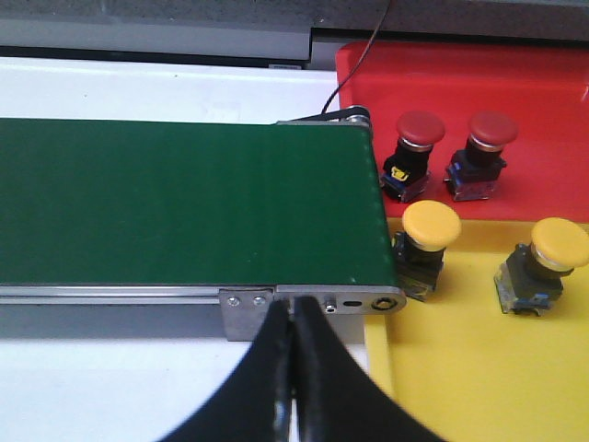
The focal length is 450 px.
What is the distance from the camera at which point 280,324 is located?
0.317 feet

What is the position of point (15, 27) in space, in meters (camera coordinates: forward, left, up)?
(0.514, 0.311, 0.206)

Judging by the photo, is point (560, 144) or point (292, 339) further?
point (560, 144)

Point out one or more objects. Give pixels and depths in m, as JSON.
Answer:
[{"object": "yellow tray", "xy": [459, 367], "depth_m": 0.313}, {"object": "red tray", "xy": [535, 77], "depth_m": 0.528}]

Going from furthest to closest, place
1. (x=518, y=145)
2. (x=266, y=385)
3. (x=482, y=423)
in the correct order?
(x=518, y=145), (x=482, y=423), (x=266, y=385)

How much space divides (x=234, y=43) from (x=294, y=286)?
356 millimetres

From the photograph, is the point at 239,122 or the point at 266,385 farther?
the point at 239,122

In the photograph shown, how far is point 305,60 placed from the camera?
54.3 cm

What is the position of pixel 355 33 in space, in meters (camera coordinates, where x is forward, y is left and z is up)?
(0.507, -0.071, 0.197)

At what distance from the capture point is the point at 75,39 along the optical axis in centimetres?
52.6

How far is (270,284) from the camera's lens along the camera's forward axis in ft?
0.89

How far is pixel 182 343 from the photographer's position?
321mm

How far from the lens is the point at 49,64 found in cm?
52.8

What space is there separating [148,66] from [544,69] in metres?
0.46

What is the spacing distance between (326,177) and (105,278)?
16.2cm

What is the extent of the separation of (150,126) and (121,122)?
2.3 centimetres

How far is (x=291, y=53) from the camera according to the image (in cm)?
53.6

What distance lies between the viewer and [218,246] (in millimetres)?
289
